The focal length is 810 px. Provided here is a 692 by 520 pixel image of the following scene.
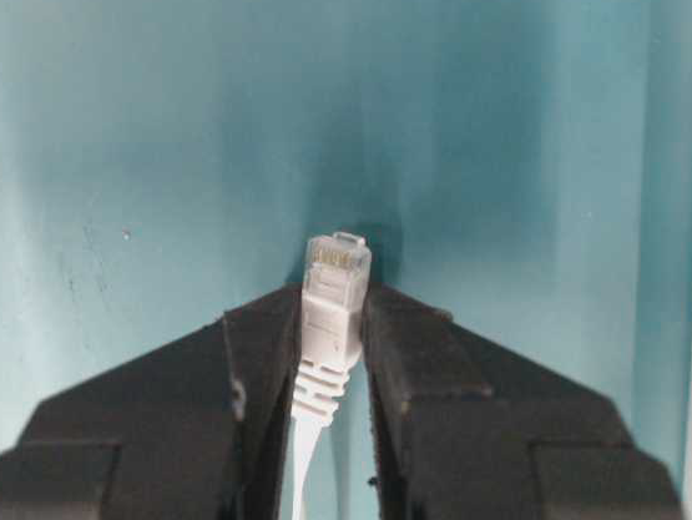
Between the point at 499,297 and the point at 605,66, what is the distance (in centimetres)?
4.7

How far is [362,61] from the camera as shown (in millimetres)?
149

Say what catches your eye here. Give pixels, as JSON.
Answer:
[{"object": "cord", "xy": [306, 463]}]

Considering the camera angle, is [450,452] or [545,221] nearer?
[450,452]

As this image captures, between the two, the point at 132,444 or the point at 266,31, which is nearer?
the point at 132,444

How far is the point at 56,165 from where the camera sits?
0.16 m

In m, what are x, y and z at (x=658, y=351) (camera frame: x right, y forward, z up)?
(0.061, 0.158, -0.018)

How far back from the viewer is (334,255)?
0.15 m

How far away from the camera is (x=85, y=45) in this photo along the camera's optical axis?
0.500ft

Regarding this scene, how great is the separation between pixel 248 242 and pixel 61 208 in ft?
0.12

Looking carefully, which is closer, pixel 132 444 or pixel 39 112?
pixel 132 444

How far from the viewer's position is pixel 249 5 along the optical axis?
0.15 m

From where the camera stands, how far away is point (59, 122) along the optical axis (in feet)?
0.51

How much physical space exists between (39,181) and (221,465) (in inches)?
4.06

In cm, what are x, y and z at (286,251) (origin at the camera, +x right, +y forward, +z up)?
(-1.2, 15.9, 0.2)

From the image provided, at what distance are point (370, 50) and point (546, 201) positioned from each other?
4.3 centimetres

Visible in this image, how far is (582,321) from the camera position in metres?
0.16

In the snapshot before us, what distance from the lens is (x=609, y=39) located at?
0.477 feet
